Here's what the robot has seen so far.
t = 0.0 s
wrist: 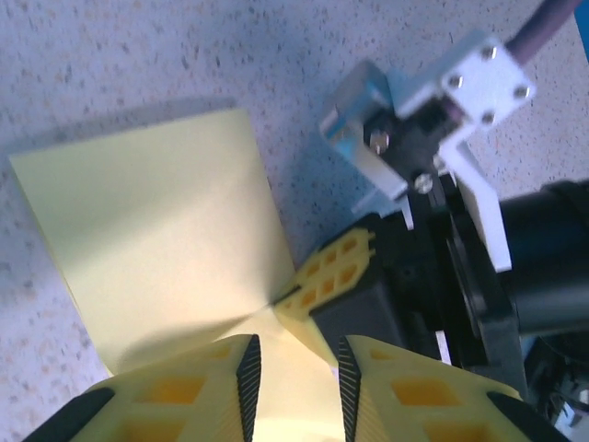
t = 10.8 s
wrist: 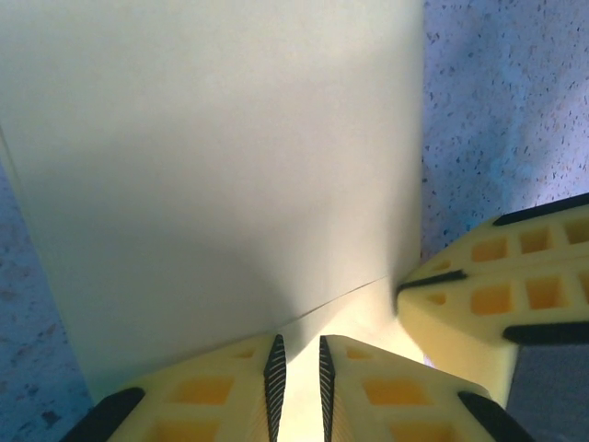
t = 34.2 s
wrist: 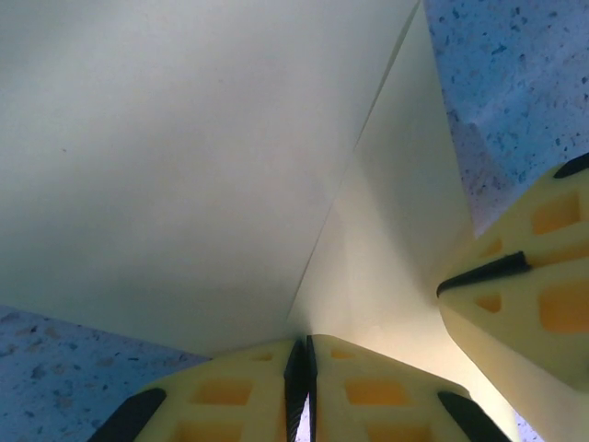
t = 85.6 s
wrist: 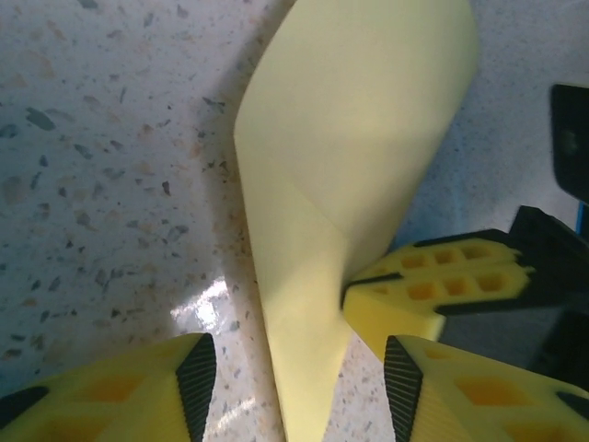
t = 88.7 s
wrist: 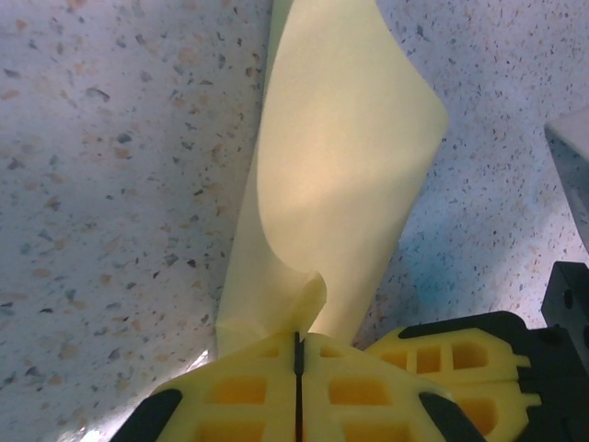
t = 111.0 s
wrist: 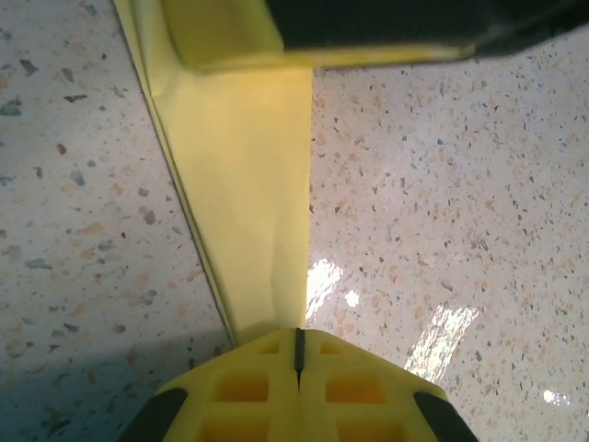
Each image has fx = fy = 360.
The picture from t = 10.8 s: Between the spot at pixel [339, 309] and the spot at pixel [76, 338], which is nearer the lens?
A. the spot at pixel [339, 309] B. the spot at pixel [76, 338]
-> B
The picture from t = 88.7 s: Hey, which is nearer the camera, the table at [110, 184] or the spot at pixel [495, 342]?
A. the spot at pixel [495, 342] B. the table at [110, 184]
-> B
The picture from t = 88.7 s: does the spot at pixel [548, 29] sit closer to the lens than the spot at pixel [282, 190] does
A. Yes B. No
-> B
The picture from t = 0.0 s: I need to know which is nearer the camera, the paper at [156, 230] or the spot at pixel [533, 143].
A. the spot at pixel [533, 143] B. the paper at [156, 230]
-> B
